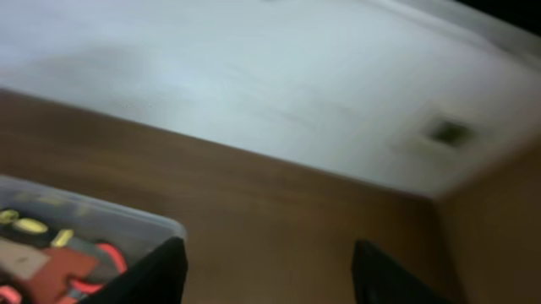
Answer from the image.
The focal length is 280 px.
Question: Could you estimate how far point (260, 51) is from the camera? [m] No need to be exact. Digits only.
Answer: 0.43

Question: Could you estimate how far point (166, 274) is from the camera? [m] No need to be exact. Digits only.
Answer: 0.08

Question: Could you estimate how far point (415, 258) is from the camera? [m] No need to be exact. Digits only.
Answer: 0.59

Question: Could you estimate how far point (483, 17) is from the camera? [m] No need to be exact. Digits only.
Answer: 0.37

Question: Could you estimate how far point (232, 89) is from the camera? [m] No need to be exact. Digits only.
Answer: 0.50

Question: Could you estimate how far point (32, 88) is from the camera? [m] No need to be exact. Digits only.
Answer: 0.53

